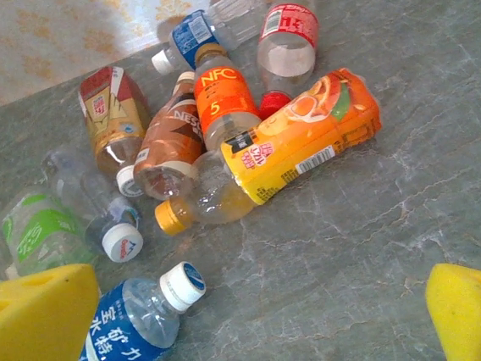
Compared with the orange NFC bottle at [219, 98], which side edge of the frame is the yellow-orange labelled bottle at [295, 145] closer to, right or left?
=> Right.
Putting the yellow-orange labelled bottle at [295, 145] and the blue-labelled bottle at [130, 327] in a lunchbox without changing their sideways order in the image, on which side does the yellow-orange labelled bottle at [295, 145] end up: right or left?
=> Right.
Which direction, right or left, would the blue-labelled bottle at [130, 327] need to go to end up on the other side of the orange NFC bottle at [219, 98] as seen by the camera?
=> Right.
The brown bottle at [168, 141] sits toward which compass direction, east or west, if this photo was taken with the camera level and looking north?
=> West.
